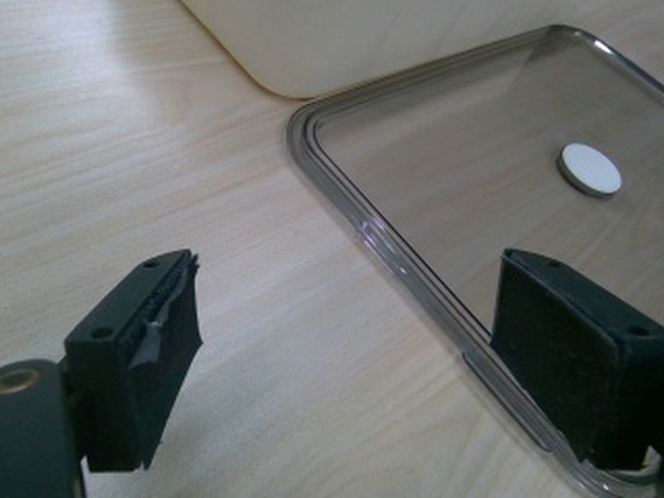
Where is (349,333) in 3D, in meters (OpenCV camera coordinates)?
(0.006, 0.030, 0.164)

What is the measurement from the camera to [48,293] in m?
0.14

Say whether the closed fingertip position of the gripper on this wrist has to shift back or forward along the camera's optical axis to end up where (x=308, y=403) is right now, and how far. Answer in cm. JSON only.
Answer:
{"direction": "forward", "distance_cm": 3.2}

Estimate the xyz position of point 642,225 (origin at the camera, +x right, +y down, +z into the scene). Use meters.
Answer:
(0.166, -0.013, 0.251)

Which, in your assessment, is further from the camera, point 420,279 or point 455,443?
point 420,279

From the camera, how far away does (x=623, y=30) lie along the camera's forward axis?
40.5 centimetres

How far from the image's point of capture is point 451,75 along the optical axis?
27.8 cm

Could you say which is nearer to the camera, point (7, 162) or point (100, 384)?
point (100, 384)

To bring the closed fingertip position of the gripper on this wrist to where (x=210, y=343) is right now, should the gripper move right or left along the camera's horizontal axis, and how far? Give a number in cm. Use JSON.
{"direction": "left", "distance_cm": 4.3}

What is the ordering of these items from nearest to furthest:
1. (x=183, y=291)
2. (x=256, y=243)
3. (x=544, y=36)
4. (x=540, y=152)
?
(x=183, y=291)
(x=256, y=243)
(x=540, y=152)
(x=544, y=36)

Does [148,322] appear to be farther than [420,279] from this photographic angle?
No

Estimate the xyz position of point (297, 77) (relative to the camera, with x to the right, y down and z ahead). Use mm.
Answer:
(-16, -79, 207)

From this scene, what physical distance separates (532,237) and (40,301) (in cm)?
20.7

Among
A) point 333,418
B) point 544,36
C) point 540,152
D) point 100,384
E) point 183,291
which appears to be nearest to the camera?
point 100,384

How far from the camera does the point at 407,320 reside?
0.17 m

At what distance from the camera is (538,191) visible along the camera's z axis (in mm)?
240

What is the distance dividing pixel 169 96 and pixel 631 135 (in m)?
0.28

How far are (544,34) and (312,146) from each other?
25.0cm

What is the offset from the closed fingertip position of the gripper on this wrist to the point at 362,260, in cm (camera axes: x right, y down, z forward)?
(1.0, -0.3, 6.9)

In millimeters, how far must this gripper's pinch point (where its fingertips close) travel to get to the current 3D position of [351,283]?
62

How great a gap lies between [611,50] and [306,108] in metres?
0.29

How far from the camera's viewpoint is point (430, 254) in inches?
7.70

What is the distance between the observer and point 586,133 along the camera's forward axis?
0.938ft

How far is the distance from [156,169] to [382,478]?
5.49 inches

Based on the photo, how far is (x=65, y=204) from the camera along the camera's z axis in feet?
0.52

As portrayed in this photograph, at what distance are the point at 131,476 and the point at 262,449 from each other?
37mm

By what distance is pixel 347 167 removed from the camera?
0.685 ft
